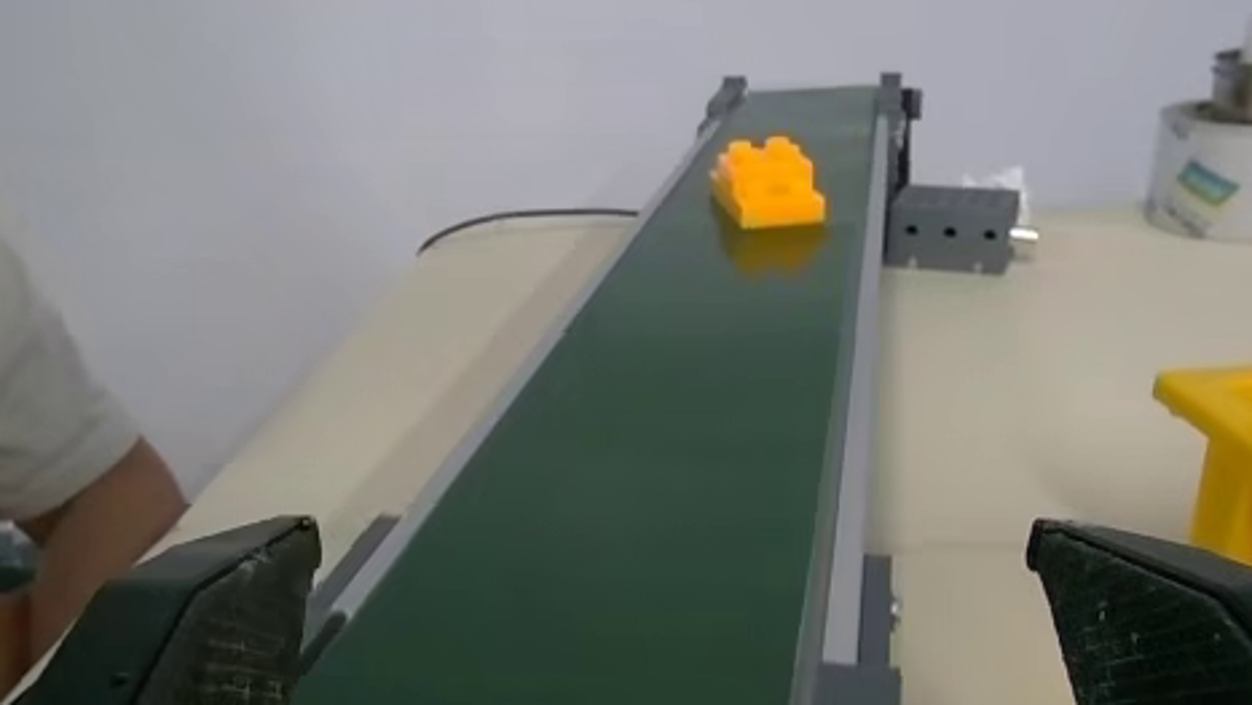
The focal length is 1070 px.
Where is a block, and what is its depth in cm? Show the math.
Location: (773, 180)
Opposite edges: (714, 186), (816, 181)
Size in pixels = sqrt((816 - 714)**2 + (186 - 181)**2) = 102 px
Actual size ~ 4.2 cm
Depth = focal length * actual size / size in pixels = 1070 * 4.2 / 102 = 44.1 cm
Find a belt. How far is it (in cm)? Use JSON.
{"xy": [636, 620], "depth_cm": 19.5}
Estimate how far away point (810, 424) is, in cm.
25.6
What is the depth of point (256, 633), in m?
0.087
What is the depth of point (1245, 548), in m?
0.222
